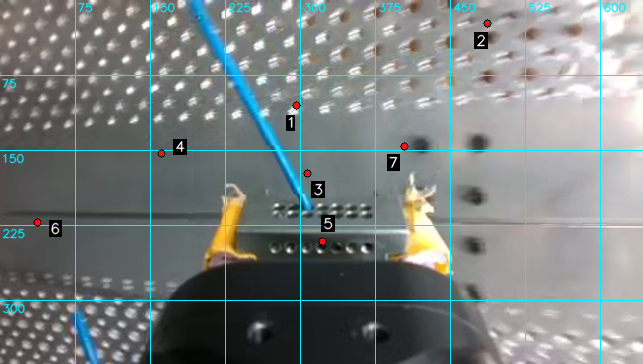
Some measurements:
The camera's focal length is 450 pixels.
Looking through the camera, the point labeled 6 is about 368 mm away.
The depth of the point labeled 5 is 111 mm.
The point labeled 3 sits 289 mm from the camera.
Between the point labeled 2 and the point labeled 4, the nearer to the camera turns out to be the point labeled 2.
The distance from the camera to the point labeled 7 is 266 mm.
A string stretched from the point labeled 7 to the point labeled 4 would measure 168 mm.
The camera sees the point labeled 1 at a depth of 281 mm.
